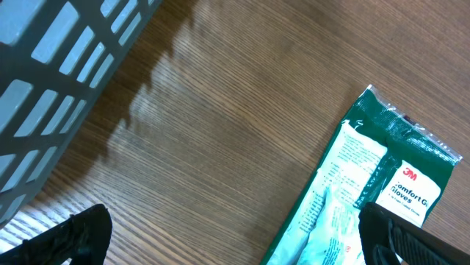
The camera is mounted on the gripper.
- sideways move to the packet at (387, 163): Right by 15.5 cm
- the packet at (387, 163) offset from the gripper tips along pointing direction: 13.2 cm
